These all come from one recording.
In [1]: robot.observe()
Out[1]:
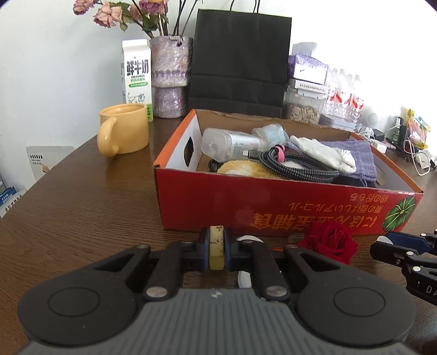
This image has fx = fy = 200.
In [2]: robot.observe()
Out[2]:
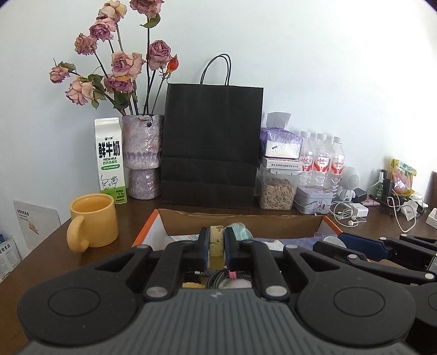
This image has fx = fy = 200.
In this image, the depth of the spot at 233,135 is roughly 20 inches.
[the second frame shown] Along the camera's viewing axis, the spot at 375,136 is 24 inches out.
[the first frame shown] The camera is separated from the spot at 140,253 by 3 inches.
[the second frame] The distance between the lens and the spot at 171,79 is 22 inches.
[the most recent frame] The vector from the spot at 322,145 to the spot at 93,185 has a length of 32 inches.
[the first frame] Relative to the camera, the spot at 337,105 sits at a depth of 21 inches.
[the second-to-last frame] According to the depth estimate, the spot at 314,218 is 7 inches from the camera.
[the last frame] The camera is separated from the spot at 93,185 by 26 inches.
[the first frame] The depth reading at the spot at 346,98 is 21 inches.
